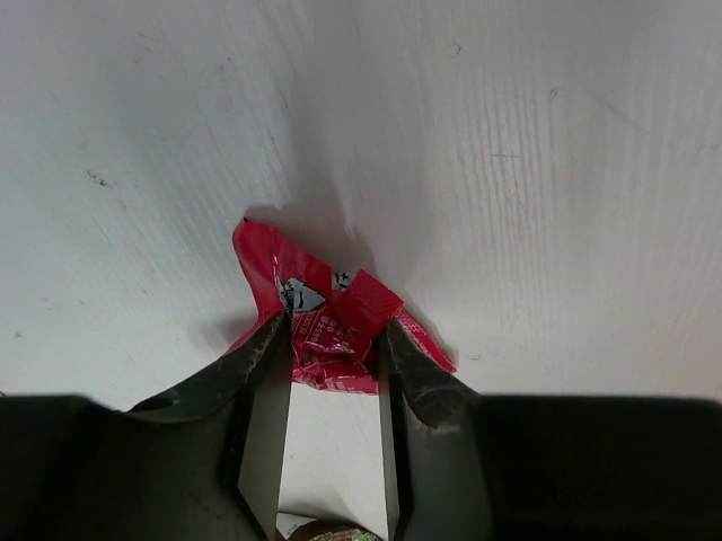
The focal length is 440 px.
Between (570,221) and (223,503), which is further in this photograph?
(570,221)

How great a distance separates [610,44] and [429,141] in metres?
0.045

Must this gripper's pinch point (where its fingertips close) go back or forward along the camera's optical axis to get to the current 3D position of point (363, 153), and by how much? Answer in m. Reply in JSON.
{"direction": "back", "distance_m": 0.028}

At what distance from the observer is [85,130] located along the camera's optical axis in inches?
4.93

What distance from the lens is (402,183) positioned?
0.126 metres

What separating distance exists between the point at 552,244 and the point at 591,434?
4.44 inches

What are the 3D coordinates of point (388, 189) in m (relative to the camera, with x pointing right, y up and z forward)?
(0.010, 0.025, 0.128)

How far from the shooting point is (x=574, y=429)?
32 millimetres

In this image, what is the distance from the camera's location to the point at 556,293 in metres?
0.147

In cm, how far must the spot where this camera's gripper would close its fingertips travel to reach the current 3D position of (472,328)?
5.0

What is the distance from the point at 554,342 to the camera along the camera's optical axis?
161 millimetres

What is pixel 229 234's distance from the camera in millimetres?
145

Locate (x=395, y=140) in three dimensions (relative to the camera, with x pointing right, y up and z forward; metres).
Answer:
(0.011, 0.036, 0.118)

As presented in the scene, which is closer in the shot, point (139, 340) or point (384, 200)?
point (384, 200)

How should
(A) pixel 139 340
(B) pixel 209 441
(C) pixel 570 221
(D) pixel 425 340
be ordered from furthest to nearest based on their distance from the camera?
(A) pixel 139 340 → (D) pixel 425 340 → (C) pixel 570 221 → (B) pixel 209 441

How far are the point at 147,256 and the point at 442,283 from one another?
0.103m

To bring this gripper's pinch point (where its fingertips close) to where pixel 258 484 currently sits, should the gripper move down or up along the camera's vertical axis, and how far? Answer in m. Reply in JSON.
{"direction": "down", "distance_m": 0.031}

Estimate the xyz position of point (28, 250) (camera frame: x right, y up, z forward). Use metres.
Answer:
(-0.117, 0.009, 0.158)

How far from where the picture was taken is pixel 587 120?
109 mm

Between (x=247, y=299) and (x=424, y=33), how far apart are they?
105 mm

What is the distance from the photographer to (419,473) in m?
0.068

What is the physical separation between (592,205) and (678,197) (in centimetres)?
2.2

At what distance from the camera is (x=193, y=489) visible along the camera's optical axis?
6.2 cm

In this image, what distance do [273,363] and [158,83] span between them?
0.258ft

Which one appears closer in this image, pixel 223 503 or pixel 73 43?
pixel 223 503

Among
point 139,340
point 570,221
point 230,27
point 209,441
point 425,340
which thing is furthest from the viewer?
point 139,340

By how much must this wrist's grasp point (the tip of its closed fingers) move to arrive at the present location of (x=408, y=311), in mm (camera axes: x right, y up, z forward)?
(25, 4, 9)
